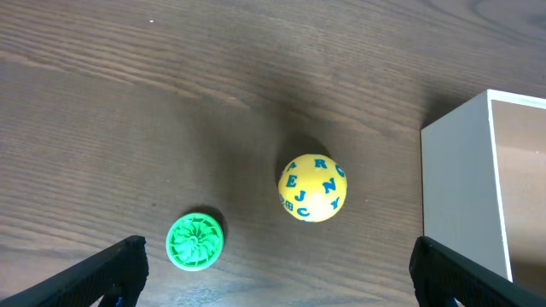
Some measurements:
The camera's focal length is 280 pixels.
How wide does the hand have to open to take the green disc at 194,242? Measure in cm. My estimate is 5.2cm.
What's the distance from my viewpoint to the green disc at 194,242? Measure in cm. The green disc at 194,242 sits about 25.5cm away.
